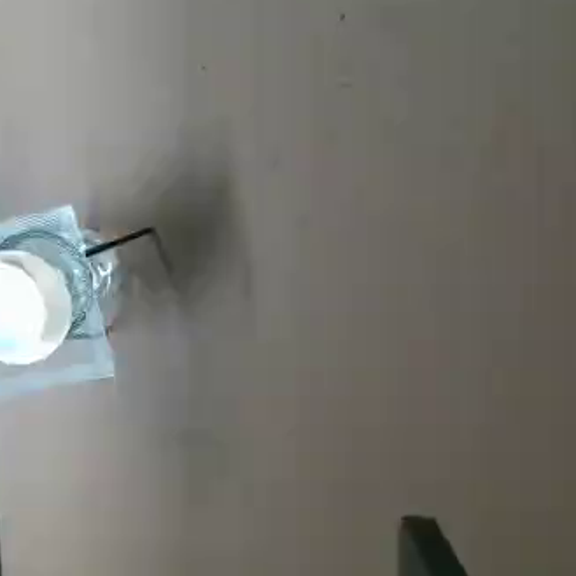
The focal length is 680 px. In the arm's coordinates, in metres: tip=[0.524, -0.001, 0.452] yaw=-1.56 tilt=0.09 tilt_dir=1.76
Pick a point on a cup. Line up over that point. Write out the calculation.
Cup: at (9, 303)
Spot straight below the gripper: (280, 281)
Offset right in the picture ≈ -0.188 m
Offset up in the picture ≈ 0.001 m
Picture right, in the arm's axes = (cos(yaw), sin(yaw)) = (cos(-1.56), sin(-1.56)) = (0.011, -1.000)
Picture up, in the arm's axes = (-sin(yaw), cos(yaw)) = (1.000, 0.011)
Move = offset right × picture right + offset up × picture up = -0.188 × (0.011, -1.000) + 0.001 × (1.000, 0.011) = (-0.001, 0.188) m
Goal = tip + move = (0.524, -0.001) + (-0.001, 0.188) = (0.523, 0.187) m
Distance to move = √((-0.001)² + 0.188²) = 0.188 m
Lined up before moving (within 0.02 m)? 0.188 ≥ 0.02, so no
